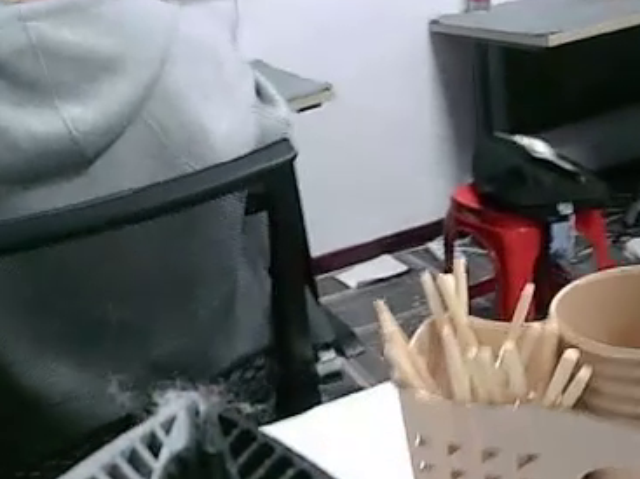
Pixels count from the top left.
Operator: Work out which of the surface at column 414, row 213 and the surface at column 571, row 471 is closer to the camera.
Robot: I'd say the surface at column 571, row 471.
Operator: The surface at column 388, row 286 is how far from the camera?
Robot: It's roughly 214.7 centimetres from the lens.
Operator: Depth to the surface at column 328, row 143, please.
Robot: It's roughly 214.4 centimetres from the lens.
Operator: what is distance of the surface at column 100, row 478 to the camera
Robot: I'd estimate 10.0 centimetres.
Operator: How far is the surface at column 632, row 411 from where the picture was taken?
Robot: Close to 30.6 centimetres.
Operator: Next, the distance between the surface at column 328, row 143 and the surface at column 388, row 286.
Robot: Straight line: 41.4 centimetres.
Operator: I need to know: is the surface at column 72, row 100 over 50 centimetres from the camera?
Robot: Yes
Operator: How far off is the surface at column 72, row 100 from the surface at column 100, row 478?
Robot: It's about 72.6 centimetres.
